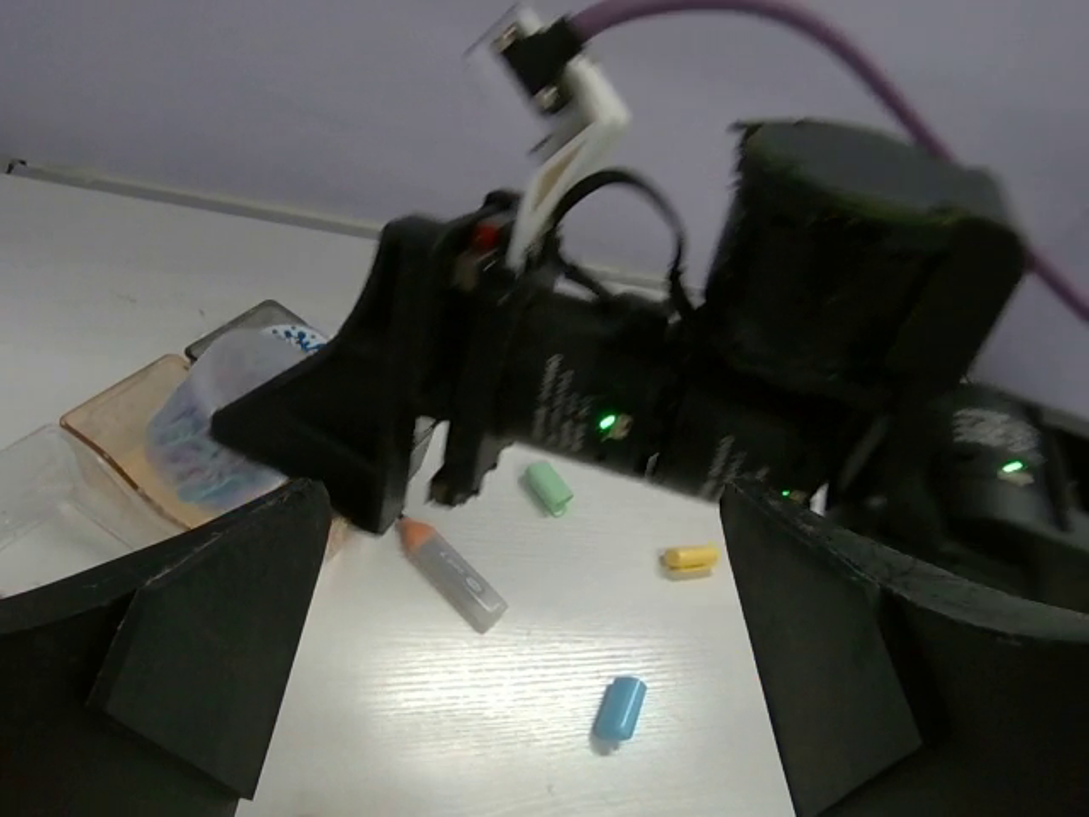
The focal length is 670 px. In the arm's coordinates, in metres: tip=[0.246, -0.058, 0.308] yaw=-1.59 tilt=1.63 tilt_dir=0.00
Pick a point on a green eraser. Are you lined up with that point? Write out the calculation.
Green eraser: at (547, 484)
Spot straight below the gripper: (365, 804)
Error right in the picture: about 0.098 m
Error up in the picture: about 0.226 m
Picture right, in the arm's axes = (cos(yaw), sin(yaw)) = (cos(-1.59), sin(-1.59)) = (-0.019, -1.000)
Picture up, in the arm's axes = (-sin(yaw), cos(yaw)) = (1.000, -0.019)
Move = error right * picture right + error up * picture up = 0.098 * (-0.019, -1.000) + 0.226 * (1.000, -0.019) = (0.224, -0.102) m
Target = tip + move = (0.246, -0.058) + (0.224, -0.102) = (0.470, -0.160) m
Distance to move = sqrt(0.224^2 + (-0.102)^2) = 0.246 m
Lined up (within 0.02 m)? 0.246 >= 0.02, so no
